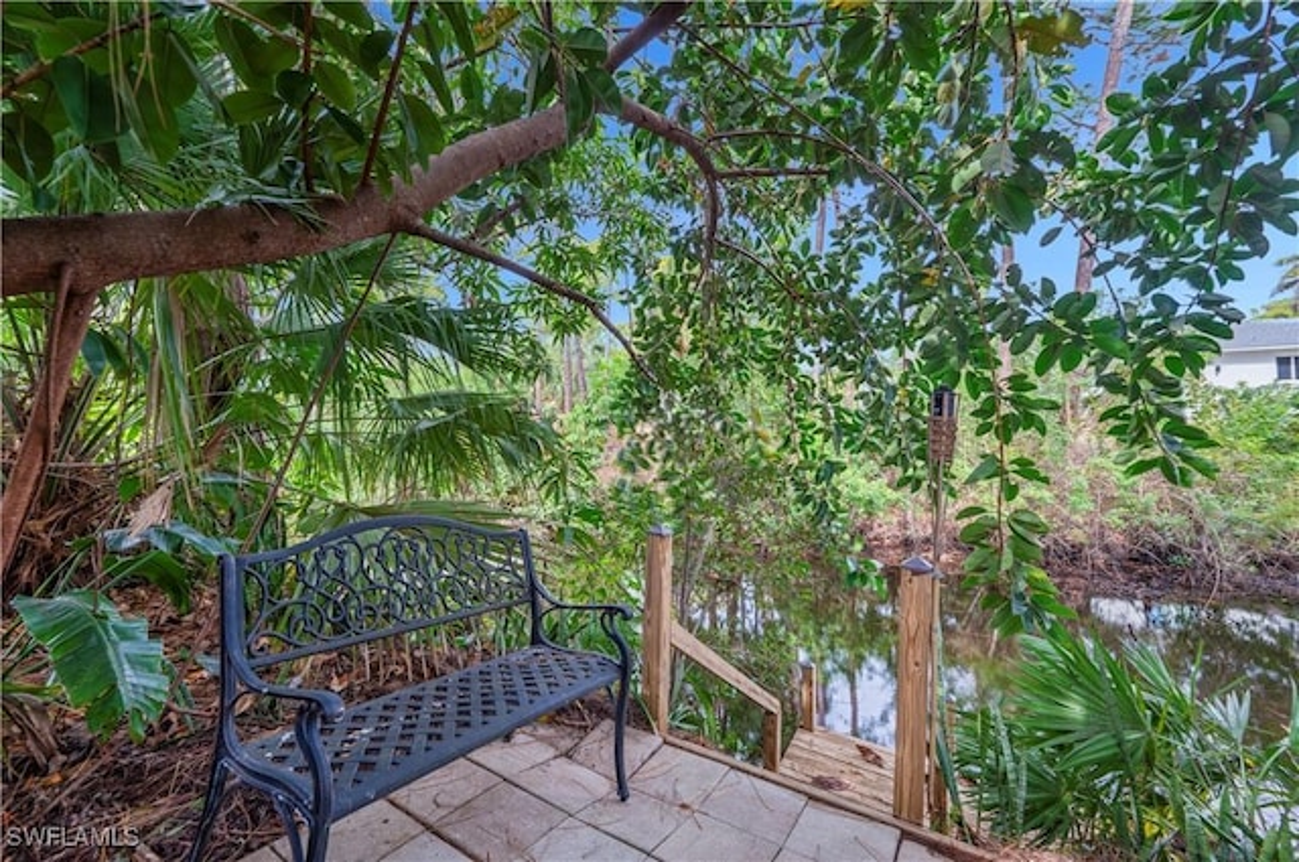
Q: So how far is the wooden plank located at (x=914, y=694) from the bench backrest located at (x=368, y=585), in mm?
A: 1930
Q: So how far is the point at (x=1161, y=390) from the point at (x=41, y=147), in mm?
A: 2463
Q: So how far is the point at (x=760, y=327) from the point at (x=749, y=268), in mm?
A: 336
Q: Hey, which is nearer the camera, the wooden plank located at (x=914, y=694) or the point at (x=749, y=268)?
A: wooden plank located at (x=914, y=694)
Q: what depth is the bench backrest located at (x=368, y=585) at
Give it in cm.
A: 228.0
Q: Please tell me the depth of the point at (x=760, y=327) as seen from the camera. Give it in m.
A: 3.329
